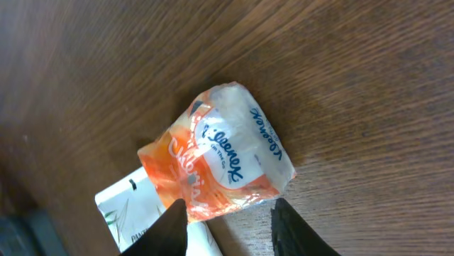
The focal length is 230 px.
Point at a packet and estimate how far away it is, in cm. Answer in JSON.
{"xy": [216, 163], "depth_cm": 10.3}
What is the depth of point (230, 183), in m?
0.100
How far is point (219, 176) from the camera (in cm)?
10.3
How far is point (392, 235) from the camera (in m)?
0.095
